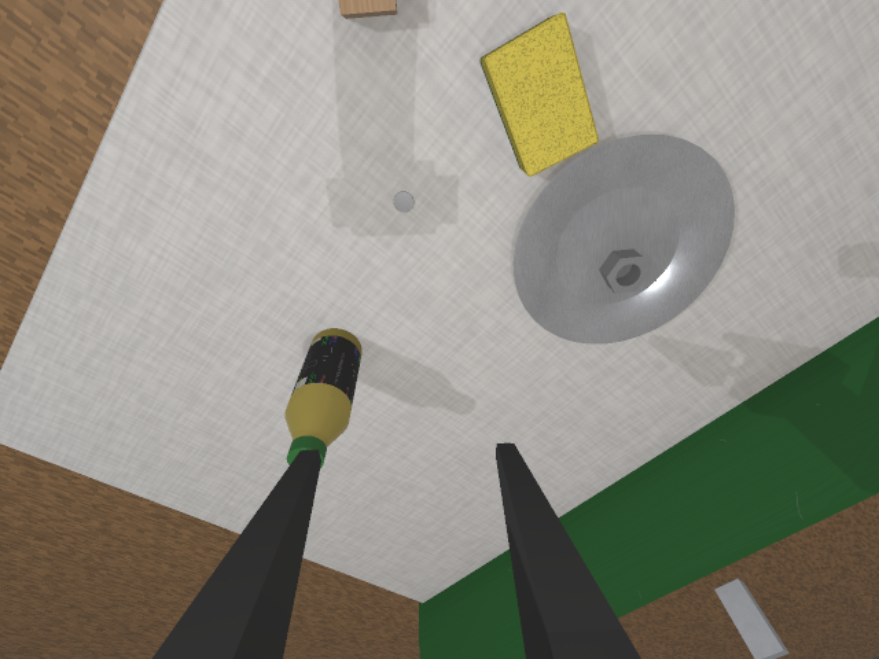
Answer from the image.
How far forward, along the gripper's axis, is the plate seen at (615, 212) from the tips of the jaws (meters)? About 0.290 m, forward only.
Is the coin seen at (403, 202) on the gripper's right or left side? For the coin seen at (403, 202), it's left.
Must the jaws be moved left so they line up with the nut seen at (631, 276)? Nope
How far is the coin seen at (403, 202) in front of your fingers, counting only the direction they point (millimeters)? Around 287 mm forward.
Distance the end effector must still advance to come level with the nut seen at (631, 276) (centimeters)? Roughly 28.2 cm.
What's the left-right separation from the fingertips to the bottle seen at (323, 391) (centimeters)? 8.7 cm left, more or less.
